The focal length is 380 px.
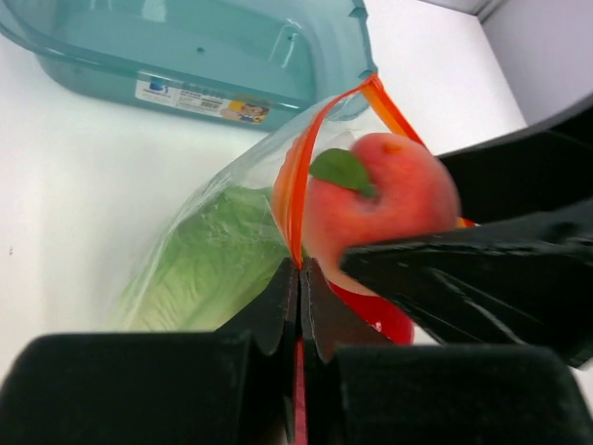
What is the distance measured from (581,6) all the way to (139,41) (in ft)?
2.268

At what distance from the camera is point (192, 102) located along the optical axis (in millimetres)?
361

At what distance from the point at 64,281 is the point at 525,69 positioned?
803 mm

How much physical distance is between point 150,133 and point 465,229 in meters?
0.333

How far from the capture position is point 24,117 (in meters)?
0.334

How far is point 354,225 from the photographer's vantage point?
0.156m

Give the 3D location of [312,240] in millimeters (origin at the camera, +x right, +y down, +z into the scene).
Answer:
(7, 8, 166)

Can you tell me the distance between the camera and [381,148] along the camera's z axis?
16.7 cm

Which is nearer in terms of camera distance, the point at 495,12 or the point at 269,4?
the point at 269,4

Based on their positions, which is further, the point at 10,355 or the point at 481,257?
the point at 10,355

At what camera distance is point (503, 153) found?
0.180 metres

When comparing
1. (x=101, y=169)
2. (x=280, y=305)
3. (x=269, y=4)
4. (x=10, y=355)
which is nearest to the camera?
(x=280, y=305)

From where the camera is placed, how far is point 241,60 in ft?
1.505

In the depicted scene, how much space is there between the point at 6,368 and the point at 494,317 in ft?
1.025

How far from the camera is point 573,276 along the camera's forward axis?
0.109m

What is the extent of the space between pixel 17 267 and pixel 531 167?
350 mm

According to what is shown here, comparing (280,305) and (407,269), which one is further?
(407,269)

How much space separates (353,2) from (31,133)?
0.379 metres

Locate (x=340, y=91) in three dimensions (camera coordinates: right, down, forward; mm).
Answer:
(52, -154, 445)

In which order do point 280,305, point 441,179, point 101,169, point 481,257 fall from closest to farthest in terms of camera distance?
1. point 280,305
2. point 481,257
3. point 441,179
4. point 101,169

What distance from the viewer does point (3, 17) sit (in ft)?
0.913

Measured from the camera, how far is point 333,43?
0.484 m

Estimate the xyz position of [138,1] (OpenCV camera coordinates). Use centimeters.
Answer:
(-18.2, -25.3, 43.1)
